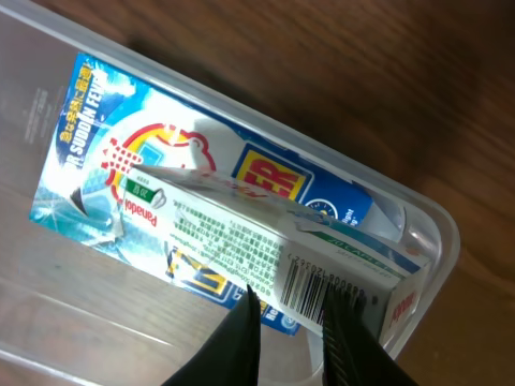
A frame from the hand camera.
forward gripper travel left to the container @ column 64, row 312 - 11.7 centimetres
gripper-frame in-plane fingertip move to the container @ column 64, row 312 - left by 16.4 centimetres; down by 11.2 centimetres
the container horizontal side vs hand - left
